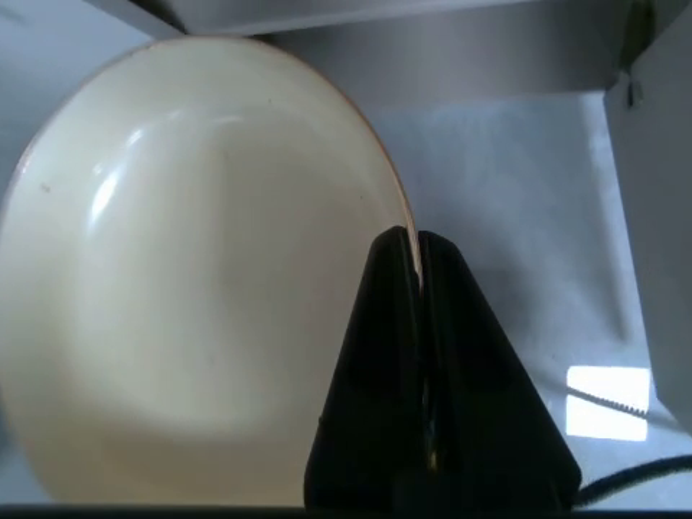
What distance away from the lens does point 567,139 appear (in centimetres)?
65.5

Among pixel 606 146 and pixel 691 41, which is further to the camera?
pixel 606 146

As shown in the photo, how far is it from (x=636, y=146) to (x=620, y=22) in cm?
13.5

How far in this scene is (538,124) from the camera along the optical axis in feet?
2.179

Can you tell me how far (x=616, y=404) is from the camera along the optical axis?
694 millimetres

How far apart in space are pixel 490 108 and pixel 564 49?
0.153 meters

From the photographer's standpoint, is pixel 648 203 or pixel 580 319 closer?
pixel 648 203

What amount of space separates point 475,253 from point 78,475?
0.642m

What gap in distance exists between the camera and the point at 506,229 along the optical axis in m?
0.703

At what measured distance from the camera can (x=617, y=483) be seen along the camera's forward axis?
69.2 cm

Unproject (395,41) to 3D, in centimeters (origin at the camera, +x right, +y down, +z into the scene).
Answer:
(6.4, -27.9, 59.8)

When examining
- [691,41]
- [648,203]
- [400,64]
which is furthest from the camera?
[400,64]

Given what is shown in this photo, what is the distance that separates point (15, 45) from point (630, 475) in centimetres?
91.4

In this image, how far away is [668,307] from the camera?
1.434 feet

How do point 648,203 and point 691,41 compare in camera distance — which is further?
point 648,203

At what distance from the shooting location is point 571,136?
652 millimetres

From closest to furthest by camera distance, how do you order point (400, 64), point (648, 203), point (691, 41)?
1. point (691, 41)
2. point (648, 203)
3. point (400, 64)

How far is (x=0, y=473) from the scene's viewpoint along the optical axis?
27.85 inches

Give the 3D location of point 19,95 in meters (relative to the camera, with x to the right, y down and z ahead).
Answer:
(-0.338, -0.170, 0.512)

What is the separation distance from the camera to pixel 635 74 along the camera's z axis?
42.3 centimetres

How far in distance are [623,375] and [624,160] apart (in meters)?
0.352

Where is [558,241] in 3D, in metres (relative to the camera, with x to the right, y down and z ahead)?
(0.316, -0.027, 0.680)
